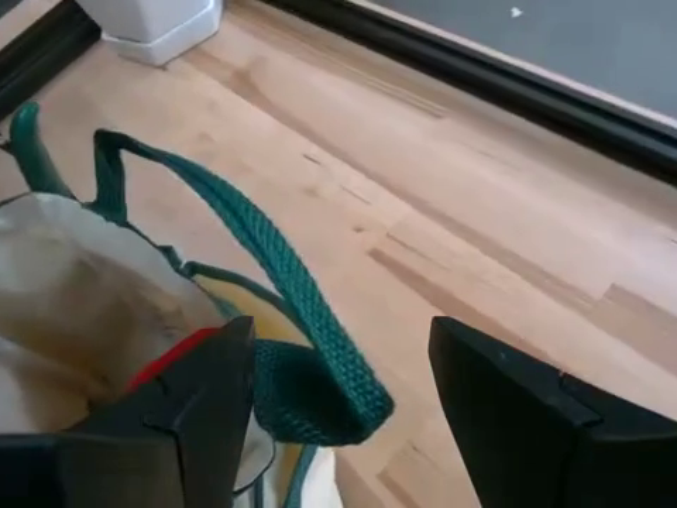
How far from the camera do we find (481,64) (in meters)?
0.32

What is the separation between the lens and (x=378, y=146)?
1.074 feet

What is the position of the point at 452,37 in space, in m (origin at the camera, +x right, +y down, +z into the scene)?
(0.083, -0.160, 0.342)

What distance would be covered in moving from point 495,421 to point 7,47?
0.60 m

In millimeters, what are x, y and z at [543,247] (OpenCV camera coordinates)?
(117, -4, 270)

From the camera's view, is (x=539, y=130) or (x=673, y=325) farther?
(x=539, y=130)

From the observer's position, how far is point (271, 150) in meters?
0.35

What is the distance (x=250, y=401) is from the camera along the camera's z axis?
0.314 ft

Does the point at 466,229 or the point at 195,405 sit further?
the point at 466,229

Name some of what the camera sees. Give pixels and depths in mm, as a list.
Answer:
- green loop handle (294, 285): 108 mm

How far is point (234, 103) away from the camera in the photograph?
0.38 m

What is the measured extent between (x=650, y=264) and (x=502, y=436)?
22.7 cm

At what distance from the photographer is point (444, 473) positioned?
0.23m

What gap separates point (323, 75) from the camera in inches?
14.59

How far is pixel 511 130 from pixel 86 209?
0.26 metres

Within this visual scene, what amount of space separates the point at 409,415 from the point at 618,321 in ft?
0.39

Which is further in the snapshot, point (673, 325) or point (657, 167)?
point (657, 167)

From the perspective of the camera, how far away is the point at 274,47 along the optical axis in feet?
1.31
